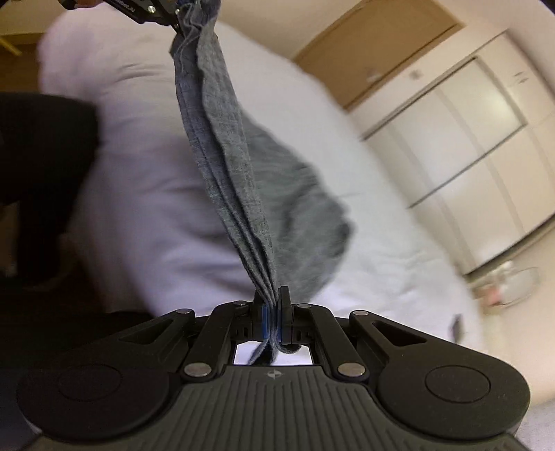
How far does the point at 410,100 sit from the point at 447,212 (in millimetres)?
1150

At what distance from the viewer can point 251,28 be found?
1.955 meters

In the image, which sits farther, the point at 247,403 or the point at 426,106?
the point at 426,106

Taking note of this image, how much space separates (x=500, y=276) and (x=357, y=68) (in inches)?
95.89

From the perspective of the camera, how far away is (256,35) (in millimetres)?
2071

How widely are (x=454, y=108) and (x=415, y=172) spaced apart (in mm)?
787

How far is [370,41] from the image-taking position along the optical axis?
201.9 centimetres

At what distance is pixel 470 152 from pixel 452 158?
0.662ft

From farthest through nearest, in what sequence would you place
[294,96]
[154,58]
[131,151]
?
[294,96], [154,58], [131,151]

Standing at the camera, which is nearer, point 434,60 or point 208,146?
point 208,146

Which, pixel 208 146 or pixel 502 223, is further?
pixel 502 223

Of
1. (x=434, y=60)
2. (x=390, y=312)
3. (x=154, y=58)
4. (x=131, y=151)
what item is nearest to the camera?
(x=131, y=151)

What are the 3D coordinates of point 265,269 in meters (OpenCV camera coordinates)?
(-0.005, 0.013, 0.111)

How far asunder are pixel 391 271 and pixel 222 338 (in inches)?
26.69

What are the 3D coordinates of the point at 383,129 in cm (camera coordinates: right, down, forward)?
(105.1, -107.6, 228.2)

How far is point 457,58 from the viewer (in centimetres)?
162.1

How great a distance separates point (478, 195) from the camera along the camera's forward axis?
1.900 m

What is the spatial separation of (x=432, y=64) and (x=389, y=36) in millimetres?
533

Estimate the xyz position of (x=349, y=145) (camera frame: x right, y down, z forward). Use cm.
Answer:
(30.8, -39.5, 103.2)

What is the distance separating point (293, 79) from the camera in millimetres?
973

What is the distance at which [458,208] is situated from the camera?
6.694 feet

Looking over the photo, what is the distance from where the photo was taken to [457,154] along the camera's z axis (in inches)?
76.24

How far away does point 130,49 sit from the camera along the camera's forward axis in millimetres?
327
